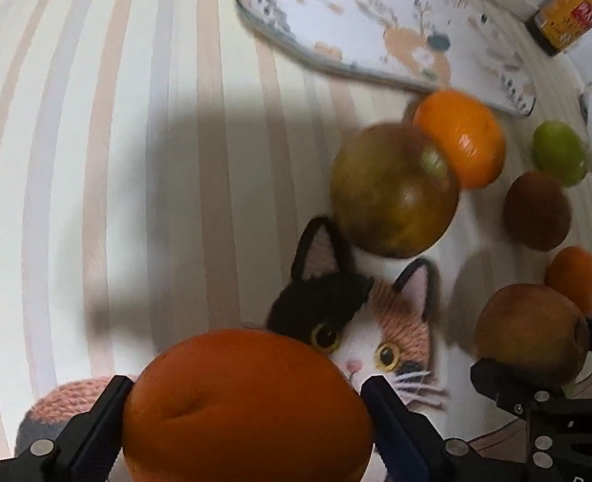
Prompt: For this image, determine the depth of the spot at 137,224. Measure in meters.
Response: 0.159m

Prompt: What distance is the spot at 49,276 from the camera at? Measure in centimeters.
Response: 14.1cm

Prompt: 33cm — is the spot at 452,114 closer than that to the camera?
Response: yes

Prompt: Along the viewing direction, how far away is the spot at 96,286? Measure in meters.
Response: 0.147m

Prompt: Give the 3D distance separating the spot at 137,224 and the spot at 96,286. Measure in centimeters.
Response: 3.9cm

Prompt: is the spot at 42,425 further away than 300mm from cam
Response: no

